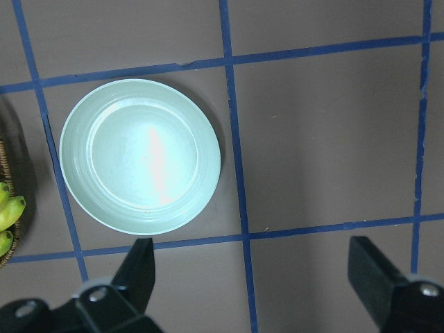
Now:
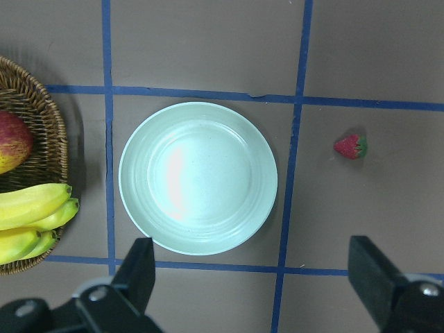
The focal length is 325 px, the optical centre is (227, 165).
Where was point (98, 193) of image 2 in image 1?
[51, 188]
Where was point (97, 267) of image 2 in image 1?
[65, 261]
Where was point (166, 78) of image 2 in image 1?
[90, 62]
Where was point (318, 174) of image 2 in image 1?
[264, 134]
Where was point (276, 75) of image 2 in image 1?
[200, 40]
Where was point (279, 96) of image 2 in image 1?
[208, 61]
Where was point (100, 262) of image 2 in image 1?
[67, 256]
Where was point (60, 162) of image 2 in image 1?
[1, 163]
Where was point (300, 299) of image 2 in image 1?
[271, 263]
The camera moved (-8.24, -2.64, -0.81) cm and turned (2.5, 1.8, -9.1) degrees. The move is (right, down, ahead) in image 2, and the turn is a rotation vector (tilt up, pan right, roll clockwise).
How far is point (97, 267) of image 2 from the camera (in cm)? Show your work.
In image 1: (65, 261)
Lens distortion: small
Corrected for the turn = (65, 261) rotated by (-2.5, -1.8, 9.1) degrees = (35, 250)
Parallax in x = 35 - 97 = -62 px
Pixels from centre = 35 - 227 = -192 px
Depth = (focal length · move right - pixels from centre · move ahead) / parallax = (325 · (-8.24) - (-192) · (-0.81)) / (-62) = (-2678 - 155.52) / (-62) = -2833.52 / (-62) = 45.7 cm
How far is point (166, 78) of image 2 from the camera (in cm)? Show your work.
In image 1: (90, 62)
Lens distortion: small
Corrected for the turn = (90, 62) rotated by (-2.5, -1.8, 9.1) degrees = (97, 55)
Parallax in x = 97 - 166 = -69 px
Pixels from centre = 97 - 227 = -130 px
Depth = (focal length · move right - pixels from centre · move ahead) / parallax = (325 · (-8.24) - (-130) · (-0.81)) / (-69) = (-2678 - 105.3) / (-69) = -2783.3 / (-69) = 40.3 cm
